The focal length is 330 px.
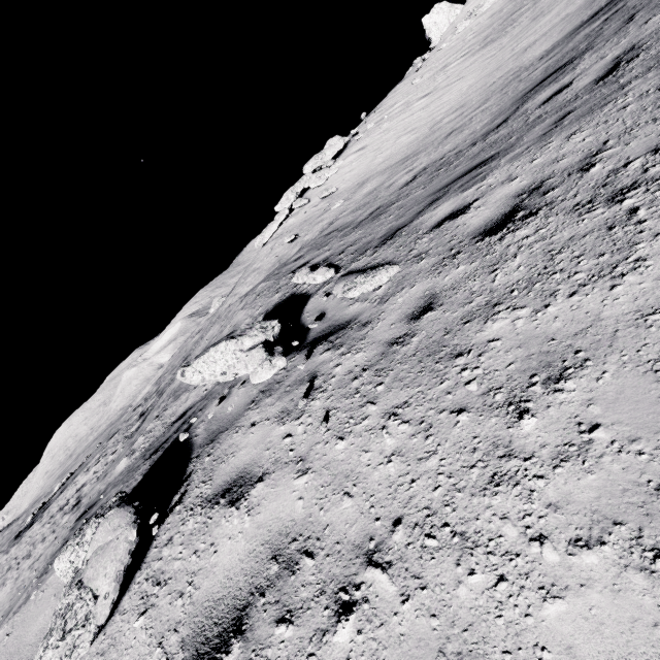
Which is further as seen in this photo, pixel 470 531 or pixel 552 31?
pixel 552 31

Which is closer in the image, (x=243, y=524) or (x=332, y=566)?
(x=332, y=566)

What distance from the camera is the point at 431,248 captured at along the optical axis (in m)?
4.09

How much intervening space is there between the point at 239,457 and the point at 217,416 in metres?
1.25

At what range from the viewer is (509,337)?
2199 millimetres

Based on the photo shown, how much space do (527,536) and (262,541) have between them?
1611 millimetres

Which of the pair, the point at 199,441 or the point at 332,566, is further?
the point at 199,441

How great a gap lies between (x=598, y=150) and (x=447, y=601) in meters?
4.16

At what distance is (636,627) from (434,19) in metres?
42.3

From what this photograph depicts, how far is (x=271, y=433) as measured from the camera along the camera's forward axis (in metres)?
3.13

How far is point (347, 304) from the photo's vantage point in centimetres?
440

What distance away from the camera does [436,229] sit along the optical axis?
4.43 meters

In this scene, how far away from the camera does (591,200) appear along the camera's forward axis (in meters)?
2.79

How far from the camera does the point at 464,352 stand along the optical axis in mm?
2359

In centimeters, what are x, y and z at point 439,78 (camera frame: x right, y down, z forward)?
(602, -1377, 1809)

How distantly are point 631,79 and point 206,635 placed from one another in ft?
23.2

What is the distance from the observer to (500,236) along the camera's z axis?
10.7ft

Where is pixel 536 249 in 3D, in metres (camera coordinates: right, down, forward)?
(1.73, -0.68, 2.75)

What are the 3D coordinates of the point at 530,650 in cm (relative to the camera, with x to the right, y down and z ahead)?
(69, 109, 113)

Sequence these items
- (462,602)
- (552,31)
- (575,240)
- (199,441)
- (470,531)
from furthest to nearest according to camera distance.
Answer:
(552,31), (199,441), (575,240), (470,531), (462,602)

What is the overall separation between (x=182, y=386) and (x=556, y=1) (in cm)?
2106

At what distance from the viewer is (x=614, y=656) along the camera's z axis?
1.02 metres

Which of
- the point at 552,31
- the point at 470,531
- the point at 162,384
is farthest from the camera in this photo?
the point at 162,384
